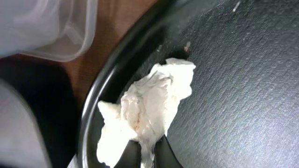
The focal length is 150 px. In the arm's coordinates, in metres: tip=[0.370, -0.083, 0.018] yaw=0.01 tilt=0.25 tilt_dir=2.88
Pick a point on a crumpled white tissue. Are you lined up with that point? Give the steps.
Crumpled white tissue: pixel (149, 105)
Where the gripper would land: (155, 118)
Offset right in the image ~ 0.000 m
Offset up in the image ~ 0.023 m
Image right, in the arm's axes = (cos(yaw), sin(yaw)) = (cos(0.01), sin(0.01)) = (1.000, 0.010)
Image up, in the arm's axes = (-sin(yaw), cos(yaw)) = (-0.010, 1.000)
Move = offset right * image right + offset up * image up = 0.000 * (1.000, 0.010) + 0.023 * (-0.010, 1.000) = (0.000, 0.023) m
Goal = tip + move = (0.370, -0.083) + (0.000, 0.023) = (0.370, -0.060) m
Distance to move = sqrt(0.000**2 + 0.023**2) = 0.023 m
Lined up (within 0.02 m)? 0.023 >= 0.02, so no
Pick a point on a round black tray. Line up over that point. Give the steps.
Round black tray: pixel (233, 94)
Where the gripper would land: (155, 118)
Offset right in the image ~ 0.049 m
Offset up in the image ~ 0.028 m
Image right, in the arm's axes = (cos(yaw), sin(yaw)) = (cos(0.01), sin(0.01)) = (1.000, 0.010)
Image up, in the arm's axes = (-sin(yaw), cos(yaw)) = (-0.010, 1.000)
Move = offset right * image right + offset up * image up = 0.049 * (1.000, 0.010) + 0.028 * (-0.010, 1.000) = (0.049, 0.028) m
Goal = tip + move = (0.370, -0.083) + (0.049, 0.028) = (0.419, -0.055) m
Distance to move = sqrt(0.049**2 + 0.028**2) = 0.056 m
Lined up before the move (within 0.02 m)? 0.056 >= 0.02, so no
